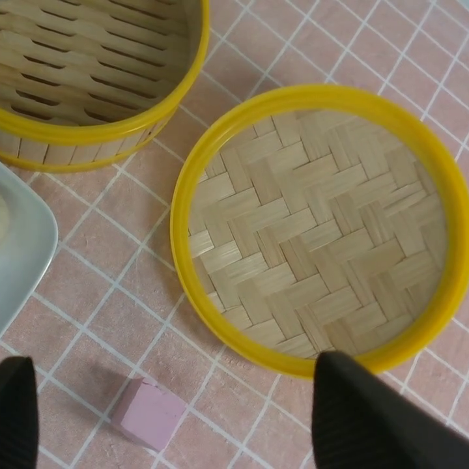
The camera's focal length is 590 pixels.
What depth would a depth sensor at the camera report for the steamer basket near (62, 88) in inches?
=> 17
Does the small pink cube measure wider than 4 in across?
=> no
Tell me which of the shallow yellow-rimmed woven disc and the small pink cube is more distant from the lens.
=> shallow yellow-rimmed woven disc
